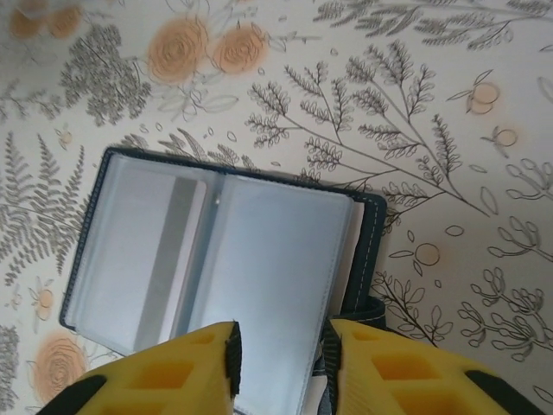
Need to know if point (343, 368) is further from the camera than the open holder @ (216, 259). no
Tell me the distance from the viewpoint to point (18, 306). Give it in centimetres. around 20.5 cm
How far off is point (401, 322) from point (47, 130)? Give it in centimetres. around 24.0 cm
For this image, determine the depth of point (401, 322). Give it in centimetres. around 13.3 cm
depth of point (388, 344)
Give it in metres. around 0.073 m
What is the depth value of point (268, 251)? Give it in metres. around 0.143 m
